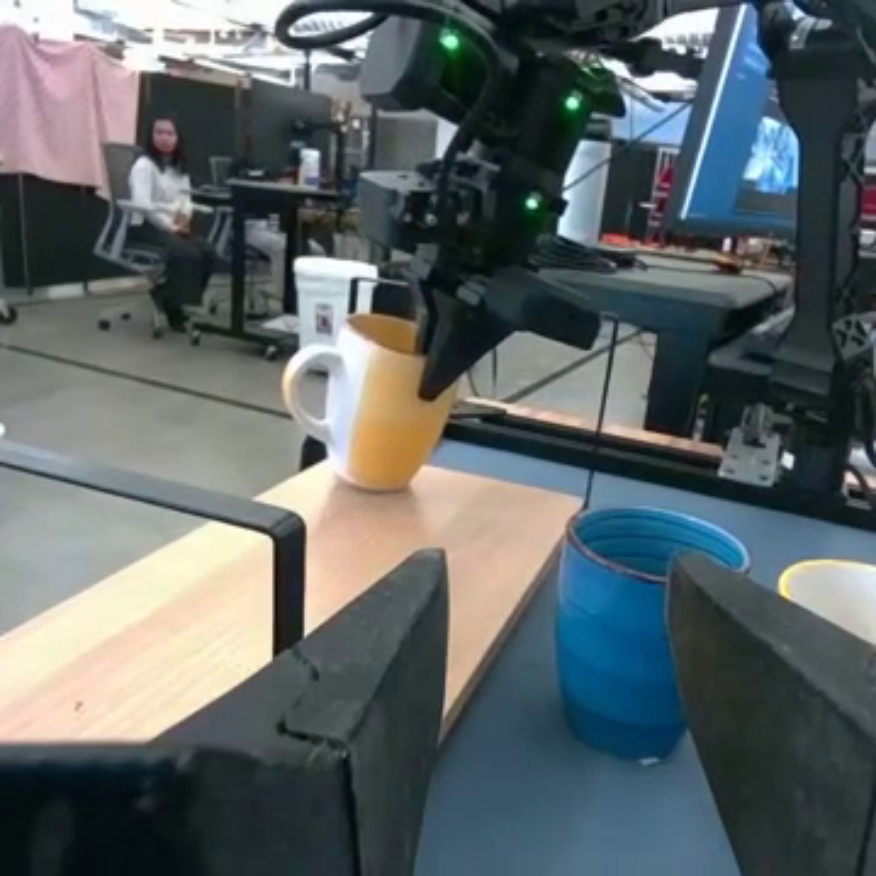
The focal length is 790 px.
Question: Say the depth of the board at (431, 526). [centimeters] Tell me briefly.
Answer: The board at (431, 526) sits about 49.5 cm away.

Question: right of the claw: the board at (431, 526)? Answer yes or no.
Answer: No

